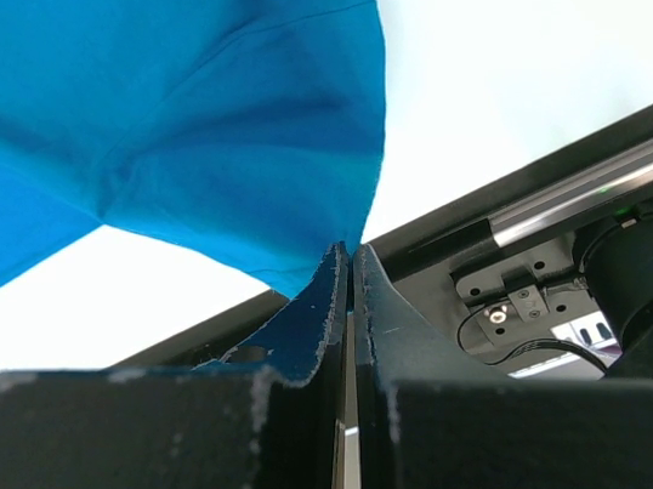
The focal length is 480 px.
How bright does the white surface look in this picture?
It looks very bright, almost washed out to pure white.
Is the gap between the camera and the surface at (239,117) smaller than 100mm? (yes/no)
No.
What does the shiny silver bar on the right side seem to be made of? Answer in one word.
Metal
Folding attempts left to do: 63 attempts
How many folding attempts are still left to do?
There are 63 attempts left to do.
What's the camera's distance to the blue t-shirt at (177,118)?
Around 244mm.
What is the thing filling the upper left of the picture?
It is a piece of blue cloth, possibly a garment.
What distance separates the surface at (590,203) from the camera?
Around 236mm.
